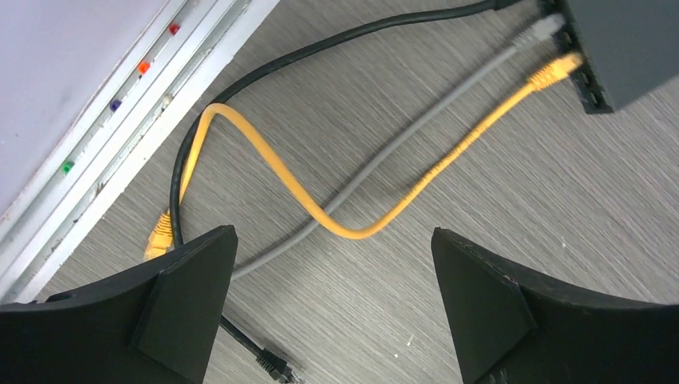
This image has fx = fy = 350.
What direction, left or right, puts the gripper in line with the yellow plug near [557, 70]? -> Right
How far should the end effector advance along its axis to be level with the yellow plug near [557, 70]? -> About 13.1 cm
